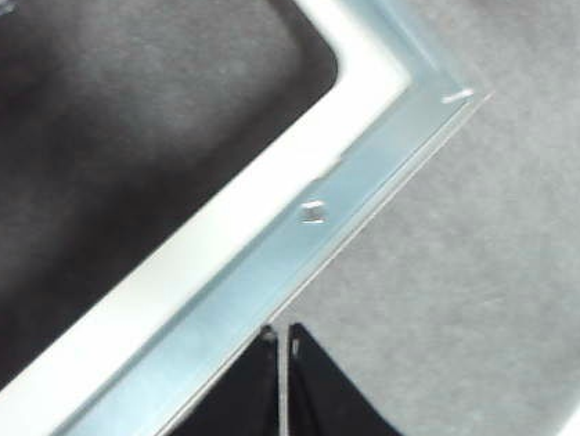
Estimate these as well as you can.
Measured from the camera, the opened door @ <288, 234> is 21.6 cm away.
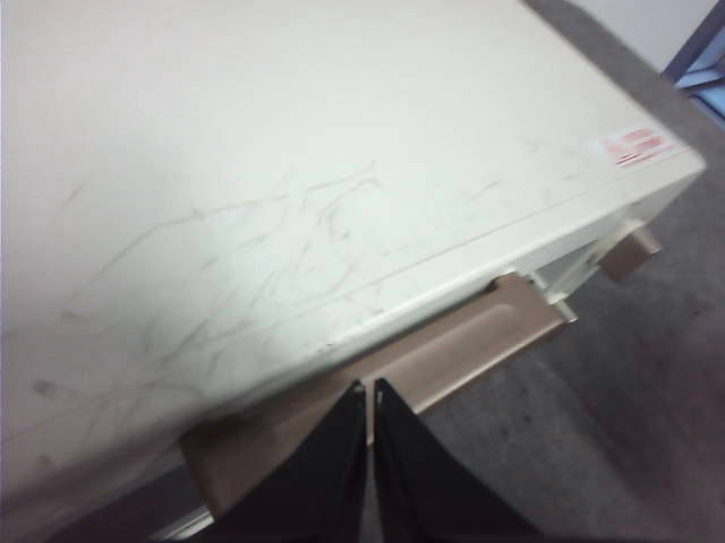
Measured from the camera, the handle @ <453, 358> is 16.8 cm away.
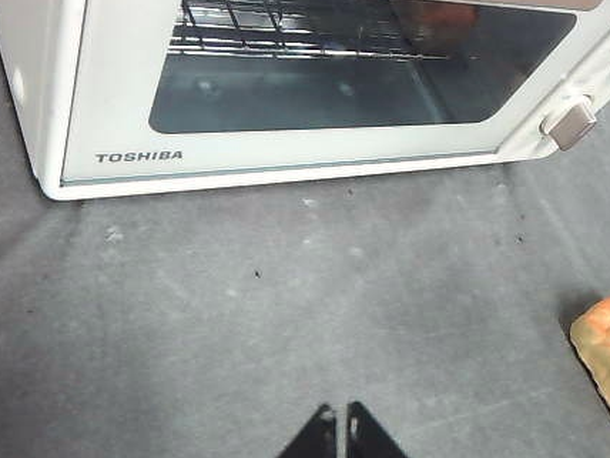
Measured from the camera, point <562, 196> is 53.1 cm away.
